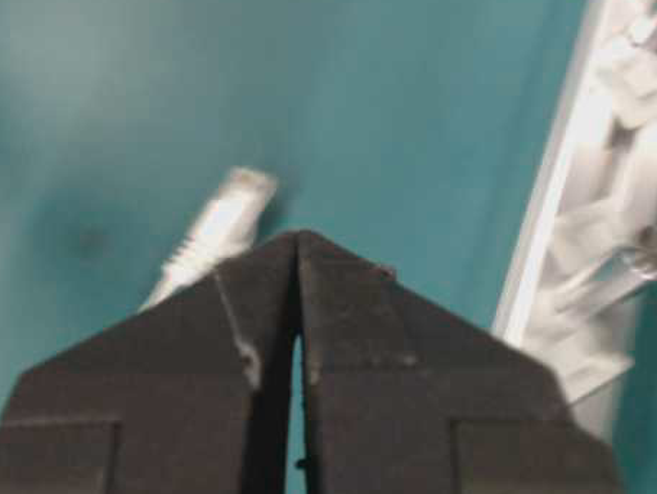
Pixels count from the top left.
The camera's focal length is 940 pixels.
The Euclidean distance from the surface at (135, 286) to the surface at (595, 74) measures 14.9 centimetres.
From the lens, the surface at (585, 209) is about 26.5 centimetres away.
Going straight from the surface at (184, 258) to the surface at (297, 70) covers 6.9 centimetres.
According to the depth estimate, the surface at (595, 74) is 28.0 centimetres from the camera.
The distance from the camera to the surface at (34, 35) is 29.0 centimetres.
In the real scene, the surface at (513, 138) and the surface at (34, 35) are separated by 15.1 centimetres, point to point.
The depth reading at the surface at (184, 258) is 26.9 centimetres.
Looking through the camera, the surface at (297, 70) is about 28.9 centimetres away.
